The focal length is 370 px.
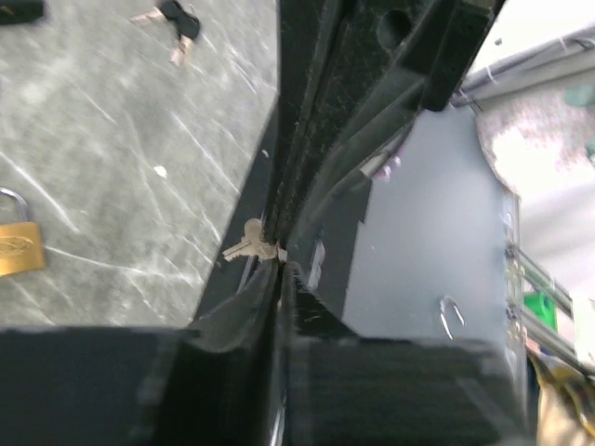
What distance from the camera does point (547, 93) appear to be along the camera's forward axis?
630 millimetres

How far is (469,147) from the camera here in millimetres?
694

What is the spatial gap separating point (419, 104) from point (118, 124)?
24.7 cm

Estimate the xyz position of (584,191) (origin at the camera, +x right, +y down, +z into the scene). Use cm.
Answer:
(83.8, -9.7, 104.7)

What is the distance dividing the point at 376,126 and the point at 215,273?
22.3 cm

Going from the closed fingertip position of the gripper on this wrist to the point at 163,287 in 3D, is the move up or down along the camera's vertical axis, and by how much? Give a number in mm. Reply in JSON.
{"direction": "down", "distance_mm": 31}

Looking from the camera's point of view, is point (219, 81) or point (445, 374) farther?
point (219, 81)

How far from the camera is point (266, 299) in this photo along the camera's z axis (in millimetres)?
100

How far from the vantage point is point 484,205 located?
68.2cm

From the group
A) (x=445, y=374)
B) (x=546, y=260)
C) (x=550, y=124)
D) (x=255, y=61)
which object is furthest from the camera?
(x=546, y=260)

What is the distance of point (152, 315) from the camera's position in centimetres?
27.7

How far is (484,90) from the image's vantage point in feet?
2.178

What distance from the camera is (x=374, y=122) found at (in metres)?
0.131

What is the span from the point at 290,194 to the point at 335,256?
0.953 ft

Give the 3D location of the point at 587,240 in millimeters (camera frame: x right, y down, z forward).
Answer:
(993, 51, 1229)

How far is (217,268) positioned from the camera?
32.0 centimetres

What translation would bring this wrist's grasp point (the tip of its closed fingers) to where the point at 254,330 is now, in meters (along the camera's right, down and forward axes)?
(-0.003, 0.005, -0.071)

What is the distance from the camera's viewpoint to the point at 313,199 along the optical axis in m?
0.124

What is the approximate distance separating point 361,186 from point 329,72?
36.7cm

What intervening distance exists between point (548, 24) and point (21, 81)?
657 millimetres

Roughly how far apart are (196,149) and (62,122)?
10.5cm

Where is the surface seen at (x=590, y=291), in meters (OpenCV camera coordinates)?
(1.233, 0.276, 1.506)

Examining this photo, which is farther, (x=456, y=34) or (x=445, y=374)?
(x=456, y=34)

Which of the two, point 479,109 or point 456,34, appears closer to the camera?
point 456,34

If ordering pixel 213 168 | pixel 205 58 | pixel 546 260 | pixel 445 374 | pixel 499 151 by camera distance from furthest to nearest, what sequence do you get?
pixel 546 260
pixel 499 151
pixel 205 58
pixel 213 168
pixel 445 374

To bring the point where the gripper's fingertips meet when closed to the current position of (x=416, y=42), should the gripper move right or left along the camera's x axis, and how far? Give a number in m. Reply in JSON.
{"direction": "right", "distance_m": 0.044}

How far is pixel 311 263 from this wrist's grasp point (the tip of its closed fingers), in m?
0.234
